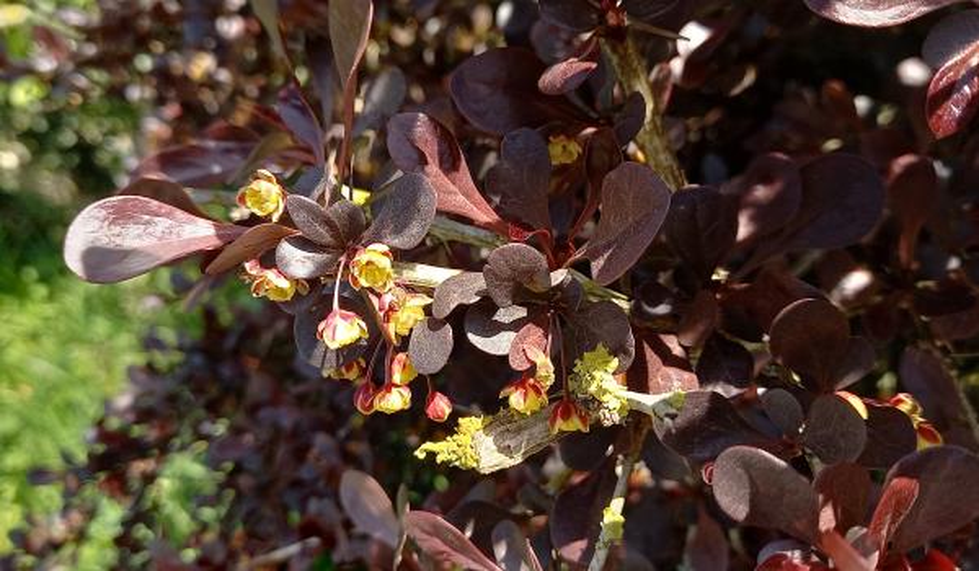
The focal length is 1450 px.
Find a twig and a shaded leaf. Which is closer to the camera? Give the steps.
Twig: pixel (653, 111), depth: about 22.2 cm
Shaded leaf: pixel (137, 237), depth: about 17.6 cm
Comparison: 17.6 < 22.2
Closer: shaded leaf
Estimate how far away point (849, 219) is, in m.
0.21
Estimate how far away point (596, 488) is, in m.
0.22
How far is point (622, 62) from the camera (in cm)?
21.6
